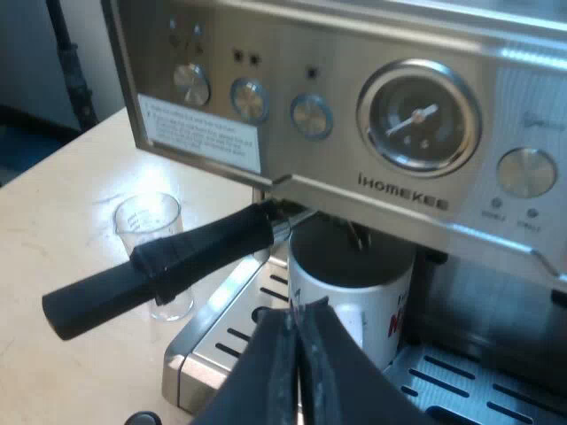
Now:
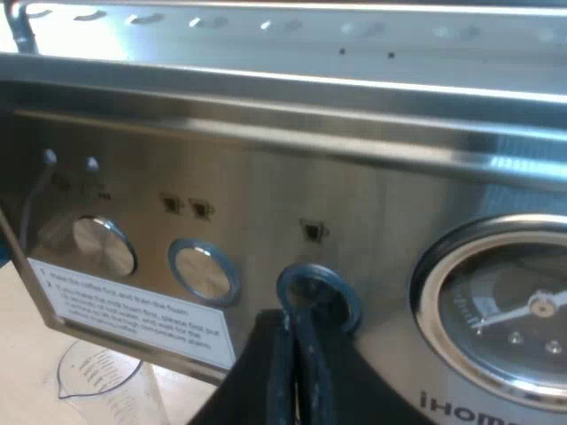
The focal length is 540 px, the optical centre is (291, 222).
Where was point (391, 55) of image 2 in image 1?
out of view
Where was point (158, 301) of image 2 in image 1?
[218, 123]
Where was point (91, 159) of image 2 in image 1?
[196, 26]
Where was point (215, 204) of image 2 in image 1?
[262, 56]
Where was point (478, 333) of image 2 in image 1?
[388, 136]
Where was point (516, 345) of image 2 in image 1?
[407, 144]
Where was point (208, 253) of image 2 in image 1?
[254, 88]
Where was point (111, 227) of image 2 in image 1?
[198, 71]
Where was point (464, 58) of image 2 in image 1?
out of view
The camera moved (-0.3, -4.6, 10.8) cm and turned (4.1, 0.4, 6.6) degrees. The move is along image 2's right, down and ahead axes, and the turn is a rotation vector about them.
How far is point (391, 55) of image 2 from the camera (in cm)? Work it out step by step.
In image 1: out of view, so can't triangulate
Depth by eye ≈ 9.6 cm
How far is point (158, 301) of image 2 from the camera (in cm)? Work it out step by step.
In image 1: (218, 123)
Lens distortion: small
Without the rotation = (218, 123) rotated by (-4.1, -0.4, -6.6) degrees = (206, 171)
Disparity in y = 171 - 301 = -130 px
Pixels from centre = 171 - 222 = -51 px
Depth = (focal length · move down - pixels from centre · move ahead) / disparity = (540 · (-4.6) - (-51) · 10.8) / (-130) = (-2484 - (-550.8)) / (-130) = -1933.2 / (-130) = 14.9 cm
